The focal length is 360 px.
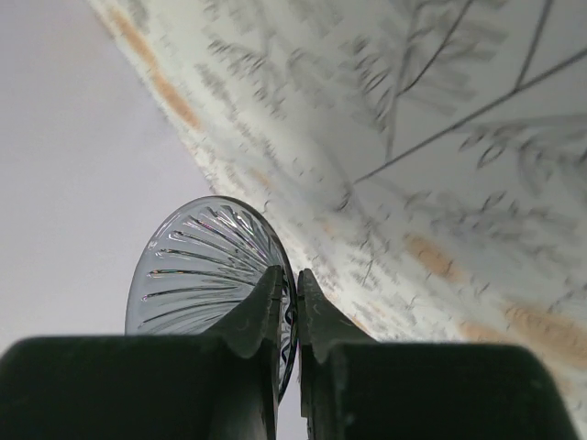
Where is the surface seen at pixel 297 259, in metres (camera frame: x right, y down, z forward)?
(0.003, 0.035, 0.347)

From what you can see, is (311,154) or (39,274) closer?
(311,154)

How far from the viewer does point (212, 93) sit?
0.476 feet

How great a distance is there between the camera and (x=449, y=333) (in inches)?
6.41

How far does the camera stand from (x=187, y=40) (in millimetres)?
122

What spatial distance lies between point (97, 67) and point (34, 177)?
0.076m

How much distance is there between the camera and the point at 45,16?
16.7 cm

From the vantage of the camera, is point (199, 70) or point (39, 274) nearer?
point (199, 70)

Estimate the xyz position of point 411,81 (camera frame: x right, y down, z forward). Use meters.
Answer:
(0.020, -0.025, 0.062)

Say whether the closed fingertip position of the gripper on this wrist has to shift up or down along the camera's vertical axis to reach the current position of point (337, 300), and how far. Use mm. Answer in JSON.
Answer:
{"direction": "down", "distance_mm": 55}

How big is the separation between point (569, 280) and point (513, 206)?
2.1cm

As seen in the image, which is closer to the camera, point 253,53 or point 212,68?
point 253,53

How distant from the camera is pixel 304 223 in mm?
206

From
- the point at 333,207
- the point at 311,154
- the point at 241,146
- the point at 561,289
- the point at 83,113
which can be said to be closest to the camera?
the point at 561,289

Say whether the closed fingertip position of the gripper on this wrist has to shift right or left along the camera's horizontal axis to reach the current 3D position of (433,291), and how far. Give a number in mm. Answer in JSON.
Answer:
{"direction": "right", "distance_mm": 55}

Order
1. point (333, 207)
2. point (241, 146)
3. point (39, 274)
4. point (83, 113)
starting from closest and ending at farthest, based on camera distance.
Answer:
point (333, 207) → point (241, 146) → point (83, 113) → point (39, 274)

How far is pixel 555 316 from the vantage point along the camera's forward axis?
0.087m

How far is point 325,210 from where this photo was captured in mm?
157

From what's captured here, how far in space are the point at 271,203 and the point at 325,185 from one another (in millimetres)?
97

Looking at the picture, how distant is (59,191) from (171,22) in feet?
0.536

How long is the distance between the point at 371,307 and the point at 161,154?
0.198 meters

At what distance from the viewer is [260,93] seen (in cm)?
11.3

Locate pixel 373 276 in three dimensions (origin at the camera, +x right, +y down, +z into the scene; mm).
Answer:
(40, 27, 183)

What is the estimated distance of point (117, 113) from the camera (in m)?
0.227

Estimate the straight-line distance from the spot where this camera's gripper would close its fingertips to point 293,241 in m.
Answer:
0.130

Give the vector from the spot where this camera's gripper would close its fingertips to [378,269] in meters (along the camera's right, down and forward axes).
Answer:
(0.041, 0.002, 0.018)
